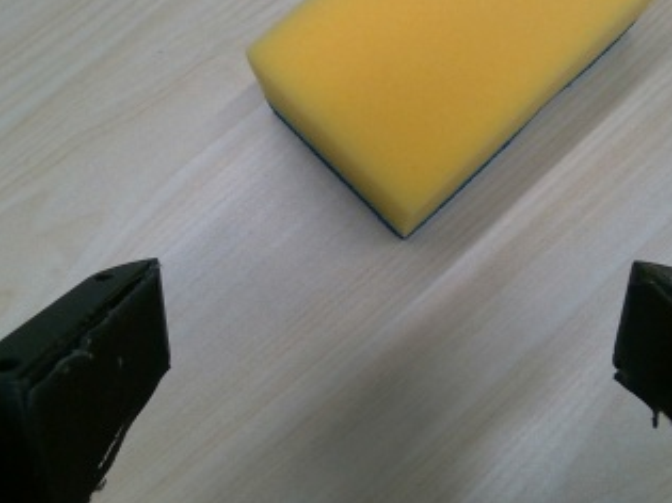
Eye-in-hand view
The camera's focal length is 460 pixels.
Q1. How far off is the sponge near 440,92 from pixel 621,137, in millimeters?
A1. 70 mm

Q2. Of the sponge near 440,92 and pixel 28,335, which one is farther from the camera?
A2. The sponge near 440,92

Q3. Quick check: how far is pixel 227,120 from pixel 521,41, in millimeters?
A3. 100 mm

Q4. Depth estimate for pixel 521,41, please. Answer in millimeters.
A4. 123 mm

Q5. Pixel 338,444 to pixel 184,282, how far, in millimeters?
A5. 72 mm

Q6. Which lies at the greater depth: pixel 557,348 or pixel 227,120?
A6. Pixel 227,120

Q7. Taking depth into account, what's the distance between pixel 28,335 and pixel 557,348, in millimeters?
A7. 132 mm

